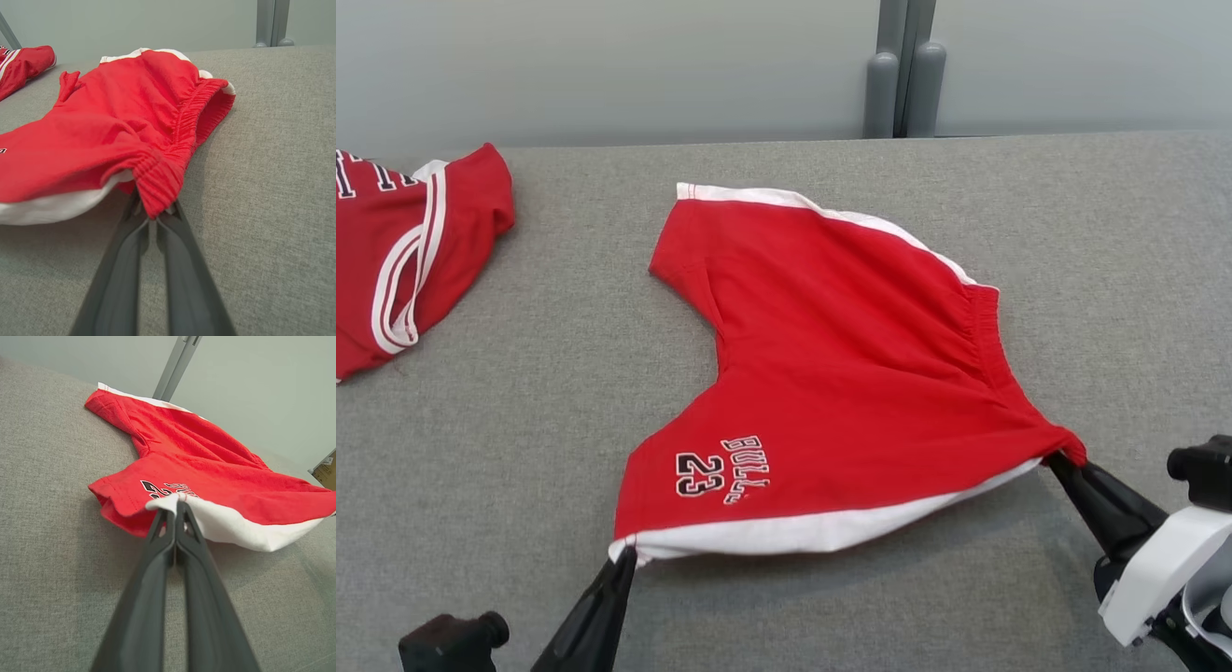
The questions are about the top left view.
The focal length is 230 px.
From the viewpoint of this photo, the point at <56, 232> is 183 mm away.
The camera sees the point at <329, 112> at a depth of 203 mm.
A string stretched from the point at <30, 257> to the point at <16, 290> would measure 25 mm.
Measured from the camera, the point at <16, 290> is 160 mm away.
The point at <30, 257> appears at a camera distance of 174 mm.
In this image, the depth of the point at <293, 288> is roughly 129 mm.
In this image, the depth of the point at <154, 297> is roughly 138 mm.
